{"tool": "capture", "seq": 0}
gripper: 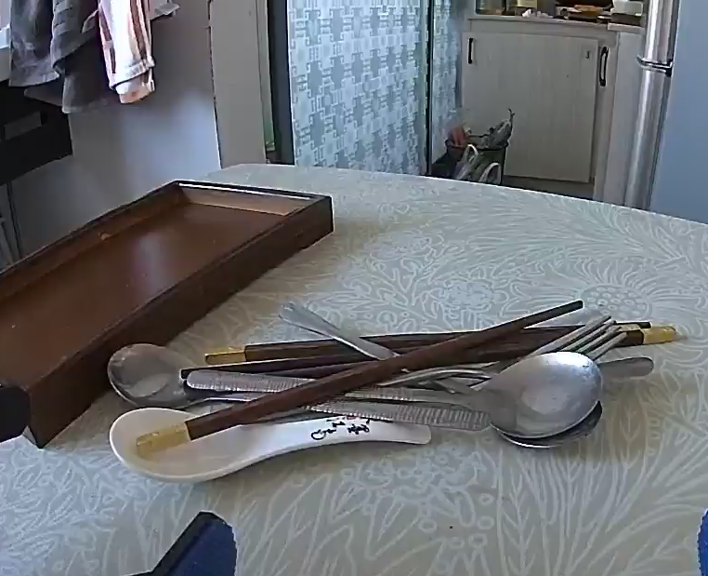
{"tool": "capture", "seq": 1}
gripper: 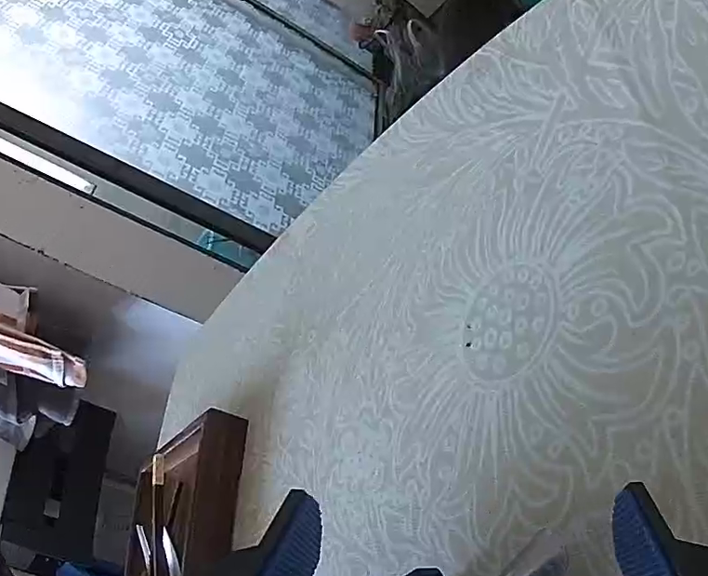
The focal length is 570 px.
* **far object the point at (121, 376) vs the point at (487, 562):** the point at (121, 376)
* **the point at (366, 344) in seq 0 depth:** 11.1 in
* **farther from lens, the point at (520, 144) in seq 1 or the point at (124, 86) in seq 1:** the point at (124, 86) in seq 1
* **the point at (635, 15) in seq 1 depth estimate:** 8.1 in
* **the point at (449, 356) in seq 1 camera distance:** 8.5 in
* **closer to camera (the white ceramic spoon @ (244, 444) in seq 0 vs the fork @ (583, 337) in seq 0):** the white ceramic spoon
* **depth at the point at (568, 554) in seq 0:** 6.7 in
